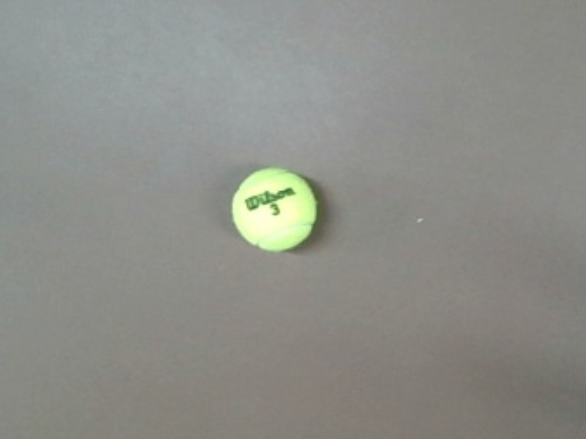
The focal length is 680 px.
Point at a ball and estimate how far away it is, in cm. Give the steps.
Position in the image: (275, 202)
Edges: (233, 209), (315, 209)
Apparent size = 315 - 233 = 82 px
True size: about 6.7 cm
Distance = focal length * true size / apparent size = 680 * 6.7 / 82 = 55.6 cm
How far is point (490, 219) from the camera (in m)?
0.595
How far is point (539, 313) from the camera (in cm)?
60.5
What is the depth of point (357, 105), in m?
0.588
